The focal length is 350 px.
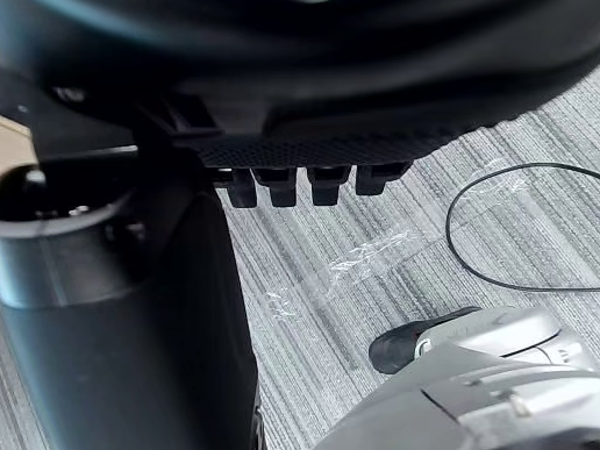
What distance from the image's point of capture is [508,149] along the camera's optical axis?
55.9 centimetres

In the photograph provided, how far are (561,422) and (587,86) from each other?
61.3cm

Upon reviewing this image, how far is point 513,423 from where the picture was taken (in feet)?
0.405

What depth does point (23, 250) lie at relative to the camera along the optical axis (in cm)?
3.9

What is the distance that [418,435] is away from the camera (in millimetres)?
116

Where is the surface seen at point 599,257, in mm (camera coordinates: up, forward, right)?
(-46, 504, 421)

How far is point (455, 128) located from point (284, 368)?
58.1cm

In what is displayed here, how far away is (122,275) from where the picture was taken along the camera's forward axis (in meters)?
0.042

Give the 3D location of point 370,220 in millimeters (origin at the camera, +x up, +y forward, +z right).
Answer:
(8, 591, 117)

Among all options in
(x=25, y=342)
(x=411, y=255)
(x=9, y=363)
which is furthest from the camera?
(x=9, y=363)

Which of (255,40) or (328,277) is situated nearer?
(255,40)

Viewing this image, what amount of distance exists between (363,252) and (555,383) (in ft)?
1.464

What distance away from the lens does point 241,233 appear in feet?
2.115

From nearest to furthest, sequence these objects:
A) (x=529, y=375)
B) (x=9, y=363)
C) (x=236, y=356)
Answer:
(x=236, y=356), (x=529, y=375), (x=9, y=363)

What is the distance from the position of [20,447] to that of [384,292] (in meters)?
0.806

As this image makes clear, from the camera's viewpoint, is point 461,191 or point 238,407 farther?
point 461,191

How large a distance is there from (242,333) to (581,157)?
0.639 m

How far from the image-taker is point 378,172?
12.0 centimetres

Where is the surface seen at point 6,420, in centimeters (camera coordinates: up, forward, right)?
(-41.5, 69.7, -62.5)

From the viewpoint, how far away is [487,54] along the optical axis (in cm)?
4.9

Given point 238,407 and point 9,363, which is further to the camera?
point 9,363

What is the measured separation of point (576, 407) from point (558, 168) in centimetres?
52.6

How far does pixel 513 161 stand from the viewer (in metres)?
0.555
